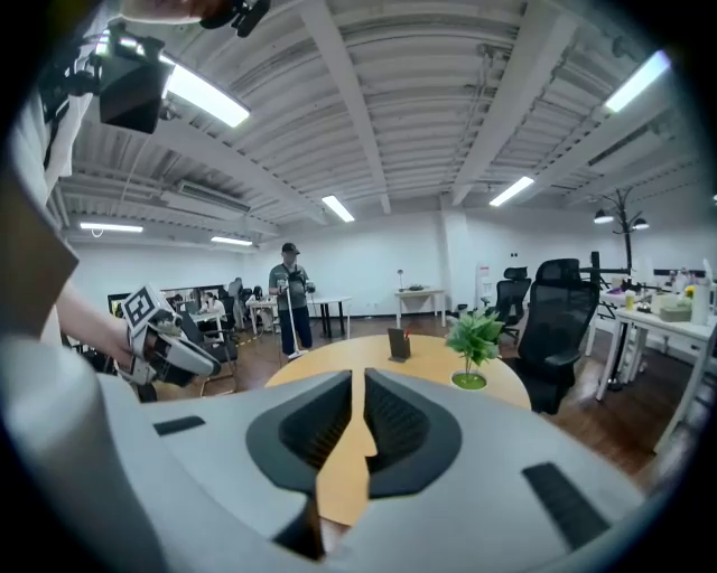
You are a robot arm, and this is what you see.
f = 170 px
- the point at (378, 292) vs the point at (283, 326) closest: point at (283, 326)
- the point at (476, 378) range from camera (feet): 1.3
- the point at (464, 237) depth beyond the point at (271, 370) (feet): 4.8
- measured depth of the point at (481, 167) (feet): 6.4
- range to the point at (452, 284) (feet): 12.1
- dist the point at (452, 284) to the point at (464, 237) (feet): 3.8
